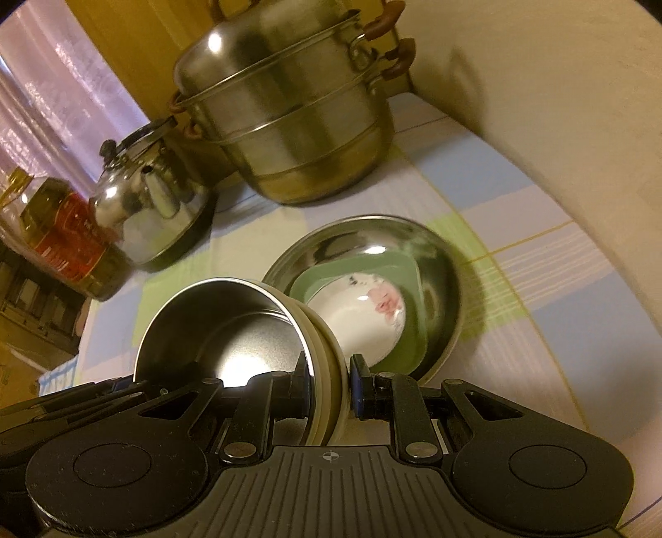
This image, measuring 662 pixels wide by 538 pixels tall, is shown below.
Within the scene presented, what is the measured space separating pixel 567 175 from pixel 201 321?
375 mm

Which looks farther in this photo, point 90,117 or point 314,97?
point 90,117

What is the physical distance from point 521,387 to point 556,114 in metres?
0.273

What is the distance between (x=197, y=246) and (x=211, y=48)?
337 millimetres

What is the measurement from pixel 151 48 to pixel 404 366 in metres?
0.641

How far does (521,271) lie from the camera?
0.263 m

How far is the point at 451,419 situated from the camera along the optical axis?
0.075 m

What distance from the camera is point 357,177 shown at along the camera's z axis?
0.408m

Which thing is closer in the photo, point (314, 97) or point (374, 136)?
point (314, 97)

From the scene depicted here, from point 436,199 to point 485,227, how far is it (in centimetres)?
7.7

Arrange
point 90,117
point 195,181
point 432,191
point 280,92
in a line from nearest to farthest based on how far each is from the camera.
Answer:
point 280,92 < point 432,191 < point 195,181 < point 90,117

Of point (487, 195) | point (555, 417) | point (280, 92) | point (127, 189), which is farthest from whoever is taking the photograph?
point (127, 189)

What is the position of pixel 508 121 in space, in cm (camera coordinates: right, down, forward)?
(23.5, -21.4, 31.2)

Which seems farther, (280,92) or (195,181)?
(195,181)

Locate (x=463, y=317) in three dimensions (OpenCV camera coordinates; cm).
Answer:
(10.8, 2.5, 23.0)

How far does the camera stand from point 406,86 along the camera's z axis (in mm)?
543

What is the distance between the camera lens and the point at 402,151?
1.426ft

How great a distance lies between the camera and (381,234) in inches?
12.55

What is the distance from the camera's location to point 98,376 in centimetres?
43.3

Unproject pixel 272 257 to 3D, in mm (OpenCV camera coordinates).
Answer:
(-74, -38, 412)

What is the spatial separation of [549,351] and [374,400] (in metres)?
0.214

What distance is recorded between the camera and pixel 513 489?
0.040 meters

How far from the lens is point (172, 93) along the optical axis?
1.488ft
